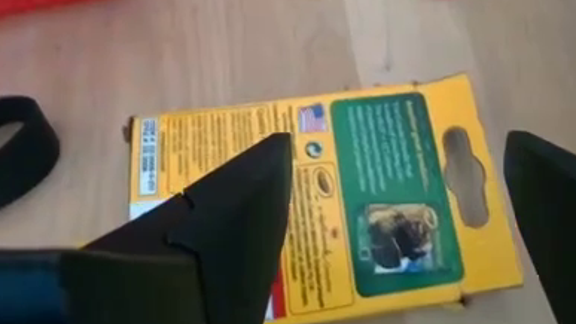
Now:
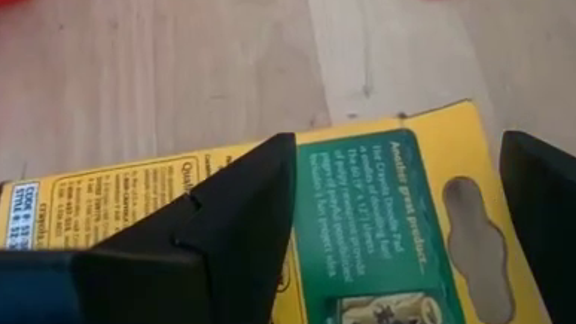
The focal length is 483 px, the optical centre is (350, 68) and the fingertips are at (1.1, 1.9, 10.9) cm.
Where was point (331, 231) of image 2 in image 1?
[362, 160]
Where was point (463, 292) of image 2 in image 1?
[453, 204]
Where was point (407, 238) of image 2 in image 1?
[415, 167]
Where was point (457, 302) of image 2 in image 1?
[449, 211]
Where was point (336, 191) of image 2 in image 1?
[366, 134]
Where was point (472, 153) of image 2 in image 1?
[465, 111]
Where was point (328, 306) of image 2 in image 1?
[359, 209]
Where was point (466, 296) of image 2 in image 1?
[455, 206]
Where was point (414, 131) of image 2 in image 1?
[423, 94]
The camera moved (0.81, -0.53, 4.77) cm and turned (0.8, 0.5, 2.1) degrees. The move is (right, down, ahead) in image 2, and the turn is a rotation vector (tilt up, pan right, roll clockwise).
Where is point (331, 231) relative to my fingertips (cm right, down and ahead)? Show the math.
In image 1: (362, 160)
Lens distortion: small
Without the rotation = (362, 160) rotated by (-0.8, -0.5, -2.1) degrees = (361, 167)
Disparity in y = 167 - 231 = -64 px
Pixels from centre = 167 - 68 = 99 px
Depth = (focal length * move down - pixels from centre * move ahead) / disparity = (483 * (-0.53) - 99 * 4.77) / (-64) = (-255.99 - 472.23) / (-64) = -728.22 / (-64) = 11.4 cm
Right of the camera = (x - centre x) * depth / focal length = (331 - 350) * 11.4 / 483 = -0.4 cm
Down from the camera = (y - centre y) * depth / focal length = (231 - 68) * 11.4 / 483 = 3.8 cm
From the fingertips = (right, down, depth) - fingertips = (-0.4, 3.8, 11.4) - (1.1, 1.9, 10.9) = (-1.5, 1.9, 0.5) cm
Between the fingers? no
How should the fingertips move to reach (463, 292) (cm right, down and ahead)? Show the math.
In image 1: (453, 204)
Lens distortion: small
Without the rotation = (453, 204) rotated by (-0.8, -0.5, -2.1) degrees = (454, 207)
Disparity in y = 207 - 292 = -85 px
Pixels from centre = 207 - 68 = 139 px
Depth = (focal length * move down - pixels from centre * move ahead) / disparity = (483 * (-0.53) - 139 * 4.77) / (-85) = (-255.99 - 663.03) / (-85) = -919.02 / (-85) = 10.8 cm
Right of the camera = (x - centre x) * depth / focal length = (463 - 350) * 10.8 / 483 = 2.5 cm
Down from the camera = (y - centre y) * depth / focal length = (292 - 68) * 10.8 / 483 = 5.0 cm
From the fingertips = (right, down, depth) - fingertips = (2.5, 5.0, 10.8) - (1.1, 1.9, 10.9) = (1.4, 3.1, -0.1) cm
Between the fingers? no
